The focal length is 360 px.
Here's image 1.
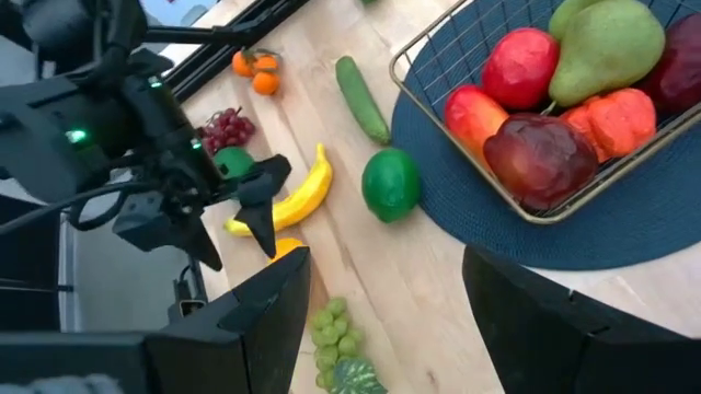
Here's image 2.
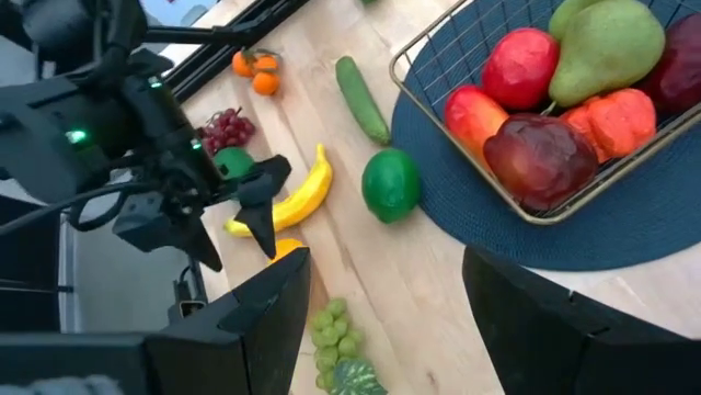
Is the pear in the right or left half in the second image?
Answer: right
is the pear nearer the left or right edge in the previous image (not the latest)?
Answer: right
